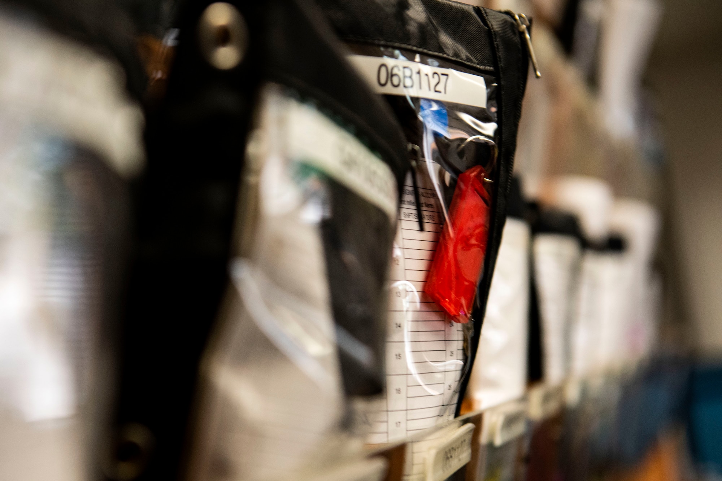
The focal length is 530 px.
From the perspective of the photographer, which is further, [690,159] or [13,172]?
[690,159]

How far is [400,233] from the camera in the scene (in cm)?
36

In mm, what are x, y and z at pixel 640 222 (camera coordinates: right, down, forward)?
(633, -40, 1208)

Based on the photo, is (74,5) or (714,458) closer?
(74,5)

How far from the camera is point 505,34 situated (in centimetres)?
41

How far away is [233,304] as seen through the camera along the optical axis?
22 cm

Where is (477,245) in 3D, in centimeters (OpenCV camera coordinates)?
(9, 0, 40)

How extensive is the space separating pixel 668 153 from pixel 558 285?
6.36 ft

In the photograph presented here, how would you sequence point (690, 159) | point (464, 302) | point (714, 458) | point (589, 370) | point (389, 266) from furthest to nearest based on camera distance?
point (690, 159), point (714, 458), point (589, 370), point (464, 302), point (389, 266)

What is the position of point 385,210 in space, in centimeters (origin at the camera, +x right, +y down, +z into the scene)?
(1, -2, 31)

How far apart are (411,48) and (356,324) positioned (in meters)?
0.20

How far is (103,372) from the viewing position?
0.24m

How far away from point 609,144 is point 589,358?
502 millimetres

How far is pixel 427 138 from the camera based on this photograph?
368 millimetres

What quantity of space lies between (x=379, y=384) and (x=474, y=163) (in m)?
0.19

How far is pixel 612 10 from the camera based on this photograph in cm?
118

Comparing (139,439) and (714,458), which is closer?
(139,439)

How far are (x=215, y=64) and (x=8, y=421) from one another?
167 mm

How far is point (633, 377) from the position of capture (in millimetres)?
1194

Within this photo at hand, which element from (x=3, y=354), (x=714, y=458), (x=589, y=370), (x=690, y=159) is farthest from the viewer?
(x=690, y=159)

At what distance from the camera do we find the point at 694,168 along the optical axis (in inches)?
90.0

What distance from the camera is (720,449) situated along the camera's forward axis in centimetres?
169

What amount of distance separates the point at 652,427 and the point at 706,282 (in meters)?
1.12
